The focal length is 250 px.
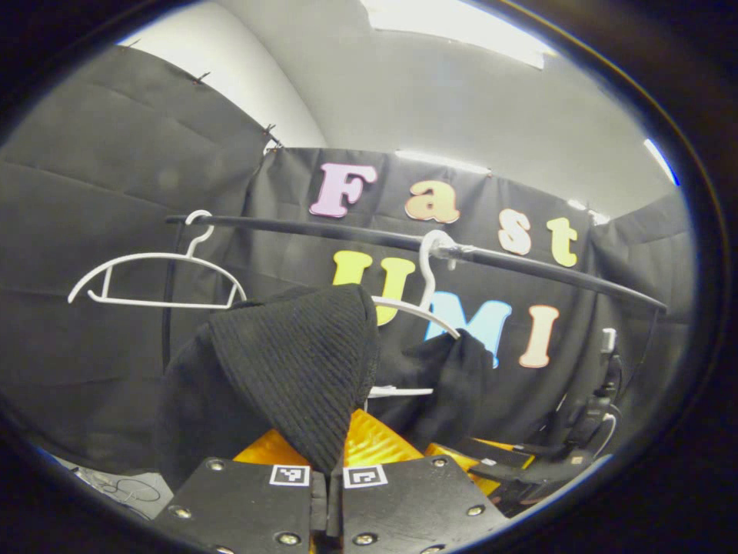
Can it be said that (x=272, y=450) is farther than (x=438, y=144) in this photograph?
No

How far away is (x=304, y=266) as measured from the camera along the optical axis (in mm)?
1027

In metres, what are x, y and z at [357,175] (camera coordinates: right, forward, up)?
(-0.043, 1.174, 0.599)

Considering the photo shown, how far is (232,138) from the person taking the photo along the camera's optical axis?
99.0 centimetres

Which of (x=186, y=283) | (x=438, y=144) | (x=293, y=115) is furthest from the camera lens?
(x=438, y=144)

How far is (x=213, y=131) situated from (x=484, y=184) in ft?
4.53

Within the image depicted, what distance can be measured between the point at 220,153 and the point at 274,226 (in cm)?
107.5

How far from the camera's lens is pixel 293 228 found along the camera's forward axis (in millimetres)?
315

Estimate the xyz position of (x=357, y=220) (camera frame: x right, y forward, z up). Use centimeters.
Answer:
(-4.9, 109.3, 29.3)

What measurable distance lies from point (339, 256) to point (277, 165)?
0.82m

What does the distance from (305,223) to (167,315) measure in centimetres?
38.9

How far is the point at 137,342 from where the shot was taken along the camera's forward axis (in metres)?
0.58

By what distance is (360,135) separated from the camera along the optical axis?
273.7cm

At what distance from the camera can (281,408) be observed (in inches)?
3.06

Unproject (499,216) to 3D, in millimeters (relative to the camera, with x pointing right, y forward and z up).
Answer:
(587, 947, 296)

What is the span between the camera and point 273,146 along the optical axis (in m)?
1.39

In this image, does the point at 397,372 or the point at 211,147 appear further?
the point at 211,147

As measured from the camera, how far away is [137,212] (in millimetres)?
565

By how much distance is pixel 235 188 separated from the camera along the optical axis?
108.9cm

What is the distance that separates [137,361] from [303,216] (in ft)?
3.52

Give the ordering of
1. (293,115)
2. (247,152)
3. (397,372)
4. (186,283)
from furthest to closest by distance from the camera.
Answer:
(293,115) → (247,152) → (186,283) → (397,372)

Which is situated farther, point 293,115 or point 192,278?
point 293,115

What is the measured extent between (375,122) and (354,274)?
2.58m
